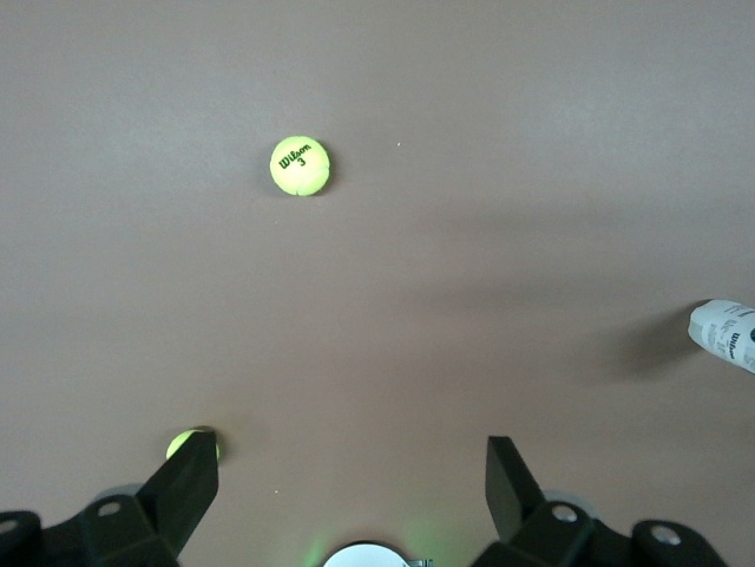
With respect to the fingers, the ball @ (300, 164) is located on the left.
Counting only the direction the gripper points, the ball @ (300, 164) is ahead of the jaw tips by 36 cm.
